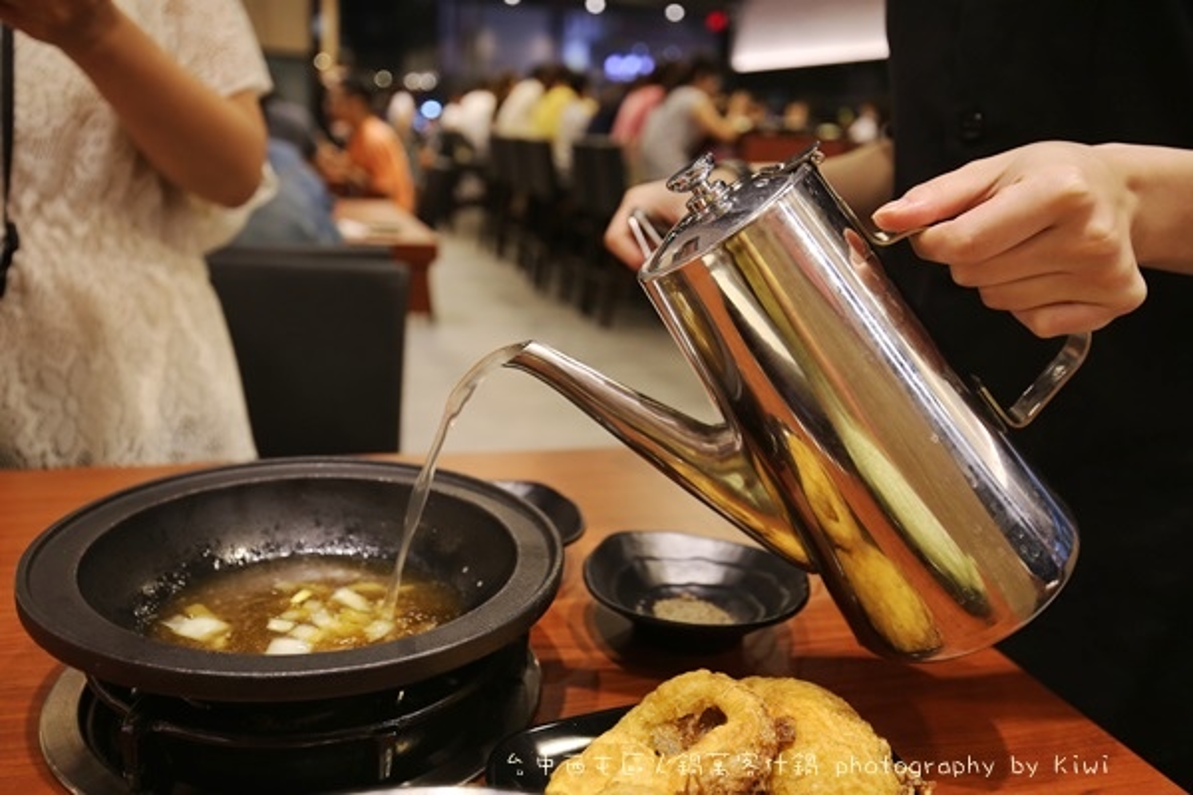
Which of these is closer to the viewer: the black clay hot pot @ (271, 523) or the teapot lid @ (720, 207)? Answer in JSON.
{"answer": "teapot lid"}

What's the range from the camera to the stainless steel teapot @ (838, 418) in metres? Answer in JSON.
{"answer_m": 0.602}

What is the depth value of the small dark ceramic bowl @ (696, 583) in metres? Answer in JSON.
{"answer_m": 0.759}

Is the teapot spout @ (675, 448) less than 1 m from the camera? Answer in JSON.
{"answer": true}

Check if the spot at (1116, 640) is closer to camera than the spot at (855, 666). Answer in JSON.
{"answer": false}

I'd like to know the distance between the spot at (138, 227) and the teapot lid @ (720, 207). Use metres. Answer in JSON.
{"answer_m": 0.508}

Report the depth value at the spot at (138, 227). Use metres. Answer in JSON.
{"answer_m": 0.981}

